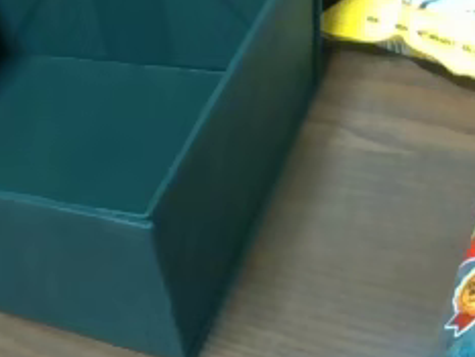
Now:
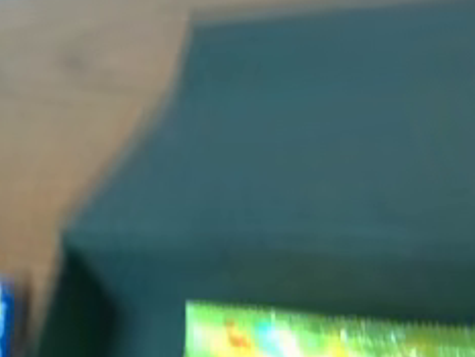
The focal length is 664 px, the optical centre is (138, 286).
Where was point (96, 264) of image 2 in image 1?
out of view
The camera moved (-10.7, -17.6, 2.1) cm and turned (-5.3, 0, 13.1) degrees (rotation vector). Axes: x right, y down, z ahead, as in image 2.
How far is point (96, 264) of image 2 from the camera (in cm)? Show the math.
Same point in image 1: out of view, so can't triangulate
Depth by eye ≈ 33.3 cm
